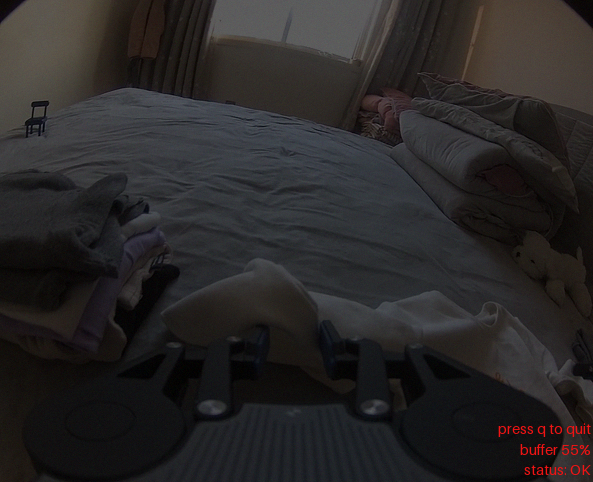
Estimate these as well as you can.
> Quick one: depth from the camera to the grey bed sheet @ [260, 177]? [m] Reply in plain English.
The distance between the lens and the grey bed sheet @ [260, 177] is 0.524 m.
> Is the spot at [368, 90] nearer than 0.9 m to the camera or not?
No
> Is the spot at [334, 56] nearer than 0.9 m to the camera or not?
No
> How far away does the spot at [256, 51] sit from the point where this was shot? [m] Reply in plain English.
The spot at [256, 51] has a depth from the camera of 1.798 m.
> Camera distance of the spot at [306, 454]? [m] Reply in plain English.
The distance between the lens and the spot at [306, 454] is 0.046 m.
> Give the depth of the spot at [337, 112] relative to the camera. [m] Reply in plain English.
The camera depth at the spot at [337, 112] is 2.114 m.
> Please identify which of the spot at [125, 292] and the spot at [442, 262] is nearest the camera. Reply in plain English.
Between the spot at [125, 292] and the spot at [442, 262], the one that comes first in depth is the spot at [125, 292].
